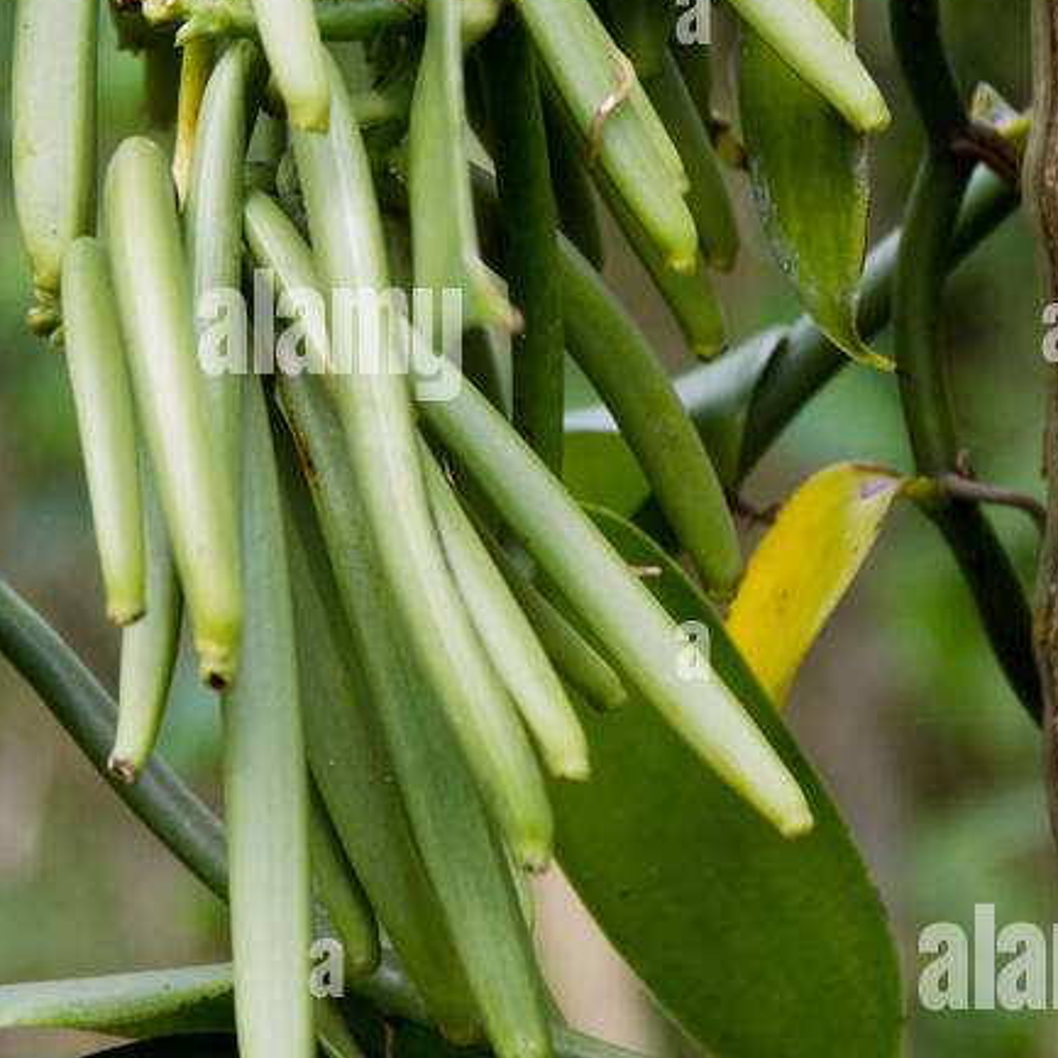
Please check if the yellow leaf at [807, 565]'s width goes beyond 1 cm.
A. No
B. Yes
B
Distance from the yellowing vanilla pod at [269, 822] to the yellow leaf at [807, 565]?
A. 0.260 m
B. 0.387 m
A
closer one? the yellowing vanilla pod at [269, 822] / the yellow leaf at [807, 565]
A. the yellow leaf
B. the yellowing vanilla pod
B
